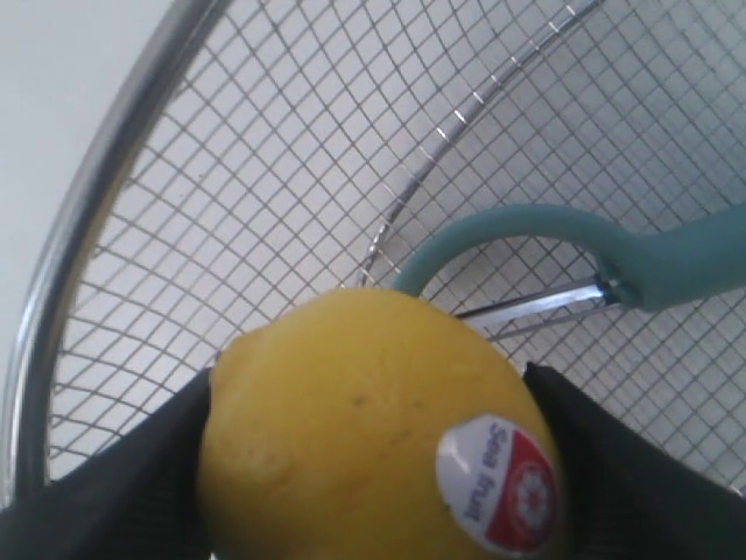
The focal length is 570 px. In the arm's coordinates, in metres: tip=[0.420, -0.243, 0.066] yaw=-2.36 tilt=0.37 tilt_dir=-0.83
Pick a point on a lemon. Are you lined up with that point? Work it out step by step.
Lemon: pixel (373, 426)
Where the gripper would land: (379, 407)
Gap right in the image ~ -0.002 m
Gap up in the image ~ 0.008 m (measured parallel to the ground, though from here the point appears below the landing spot)
Image right, in the arm's axes = (cos(yaw), sin(yaw)) = (cos(-2.36), sin(-2.36)) = (-0.710, -0.704)
Image up, in the arm's axes = (-sin(yaw), cos(yaw)) = (0.704, -0.710)
Move = gap right * image right + gap up * image up = -0.002 * (-0.710, -0.704) + 0.008 * (0.704, -0.710) = (0.007, -0.004) m
Goal = tip + move = (0.420, -0.243) + (0.007, -0.004) = (0.427, -0.247) m
Length of the move = sqrt(0.007**2 + (-0.004)**2) = 0.008 m
Lined up (within 0.02 m)? 0.008 < 0.02, so yes
